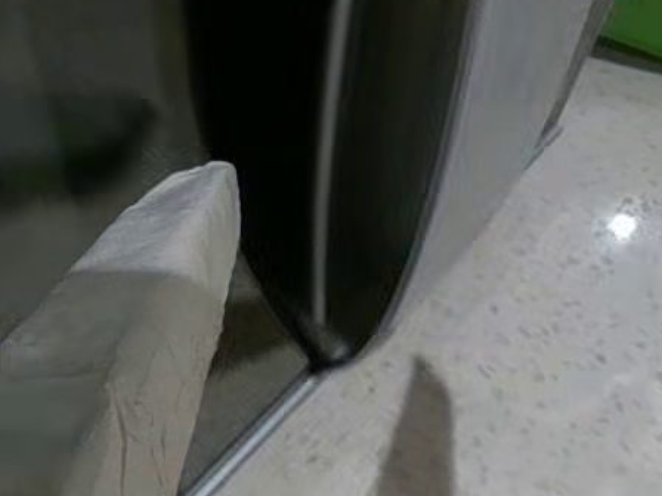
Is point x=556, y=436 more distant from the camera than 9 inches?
Yes
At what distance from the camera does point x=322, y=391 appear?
11.6 inches
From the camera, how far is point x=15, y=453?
3.4 inches
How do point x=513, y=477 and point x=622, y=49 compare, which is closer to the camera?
Point x=513, y=477
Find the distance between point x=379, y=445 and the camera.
11.3 inches
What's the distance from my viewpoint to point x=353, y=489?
11.0 inches
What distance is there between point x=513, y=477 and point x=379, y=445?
1.7 inches
